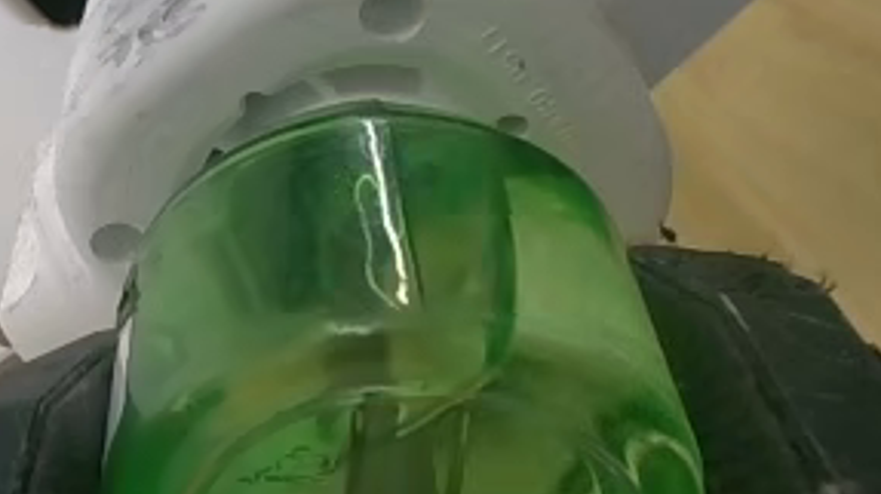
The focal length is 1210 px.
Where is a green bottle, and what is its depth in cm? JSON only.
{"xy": [403, 477], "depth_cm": 7.9}
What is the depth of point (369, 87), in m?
0.101
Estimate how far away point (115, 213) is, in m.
0.107
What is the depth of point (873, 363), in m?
0.074
